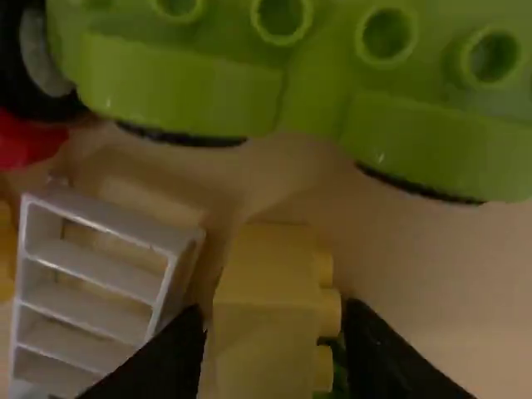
Centering the claw on the yellow brick at (x=262, y=266) means moving it 0 centimeters left and 3 centimeters up.
